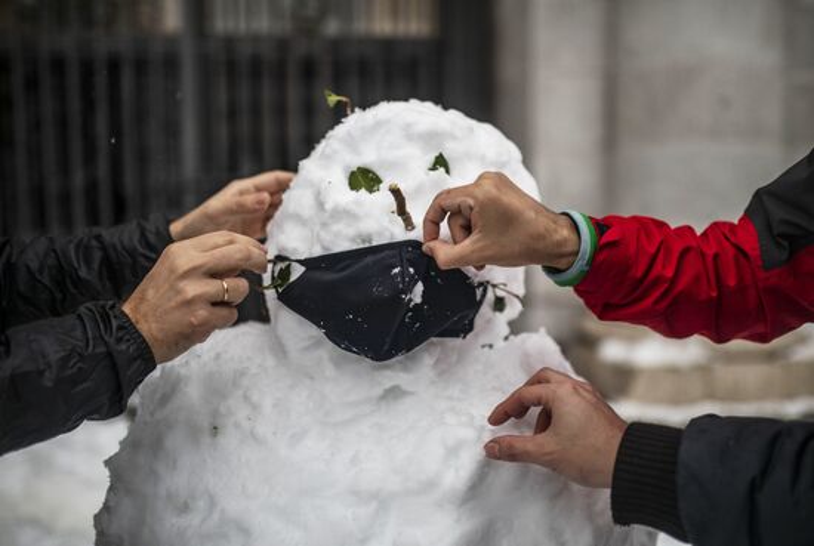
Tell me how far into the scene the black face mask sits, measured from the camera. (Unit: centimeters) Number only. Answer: 115.1
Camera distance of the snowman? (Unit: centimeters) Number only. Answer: 119.7
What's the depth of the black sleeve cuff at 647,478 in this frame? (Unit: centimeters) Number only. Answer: 104.1
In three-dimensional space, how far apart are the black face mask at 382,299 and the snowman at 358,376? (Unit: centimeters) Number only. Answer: 9.2
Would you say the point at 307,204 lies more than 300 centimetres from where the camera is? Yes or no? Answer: no
